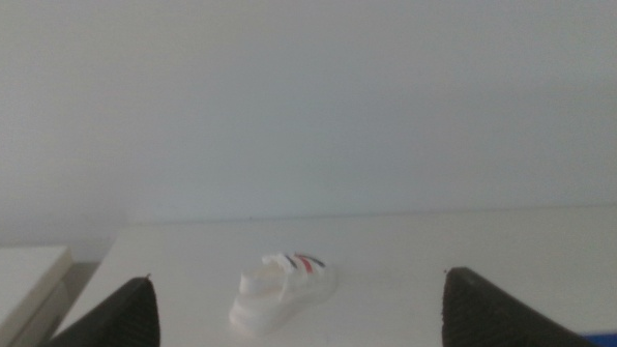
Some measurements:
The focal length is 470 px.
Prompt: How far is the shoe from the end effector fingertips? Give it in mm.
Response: 378 mm

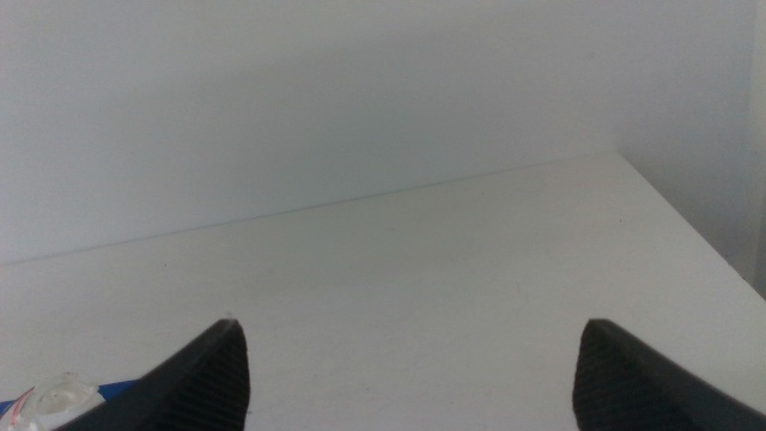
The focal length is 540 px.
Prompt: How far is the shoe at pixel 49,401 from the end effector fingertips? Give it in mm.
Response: 374 mm

